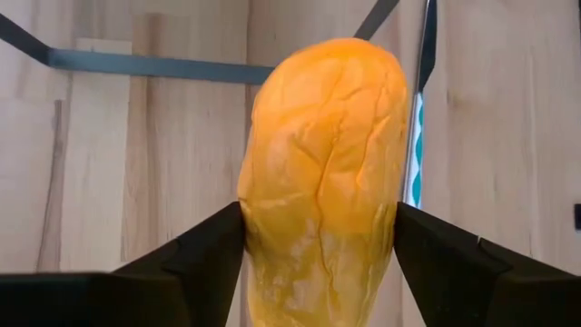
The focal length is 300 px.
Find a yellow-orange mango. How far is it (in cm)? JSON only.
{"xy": [320, 173], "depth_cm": 8.3}
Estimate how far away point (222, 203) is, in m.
0.24
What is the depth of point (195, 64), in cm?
24.2
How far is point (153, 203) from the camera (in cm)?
23.1
